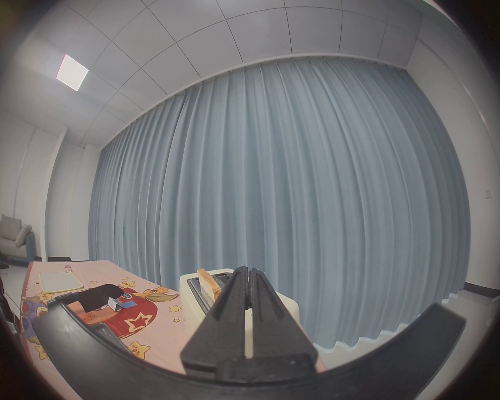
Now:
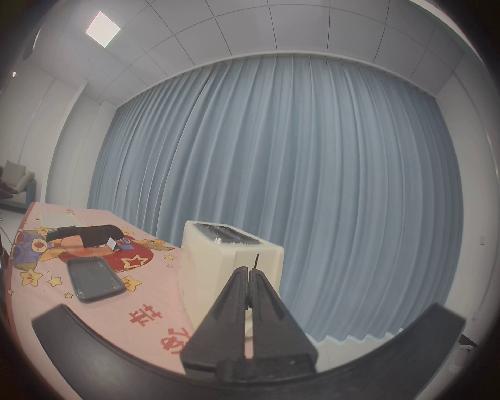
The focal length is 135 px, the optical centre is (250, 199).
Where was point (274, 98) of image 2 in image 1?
[250, 111]
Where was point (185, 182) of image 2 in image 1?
[178, 215]
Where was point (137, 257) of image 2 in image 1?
[140, 315]
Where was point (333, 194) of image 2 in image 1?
[333, 195]
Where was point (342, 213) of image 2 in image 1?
[347, 212]
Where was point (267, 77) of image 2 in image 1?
[239, 92]
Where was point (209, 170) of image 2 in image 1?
[200, 198]
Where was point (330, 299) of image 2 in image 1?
[354, 302]
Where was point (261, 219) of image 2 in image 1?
[265, 238]
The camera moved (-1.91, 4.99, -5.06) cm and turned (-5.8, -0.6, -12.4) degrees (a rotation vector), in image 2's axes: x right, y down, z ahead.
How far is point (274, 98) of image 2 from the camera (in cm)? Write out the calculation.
In image 1: (250, 111)
Lens distortion: too large to triangulate
Depth ~ 105.2 cm
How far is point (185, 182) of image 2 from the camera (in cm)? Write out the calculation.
In image 1: (178, 215)
Lens distortion: small
With the camera's turn undone = (178, 215) rotated by (5.8, 0.6, 12.4) degrees = (180, 186)
Shift in x = 180 - 185 = -5 px, too small to triangulate
Depth ~ 110.3 cm
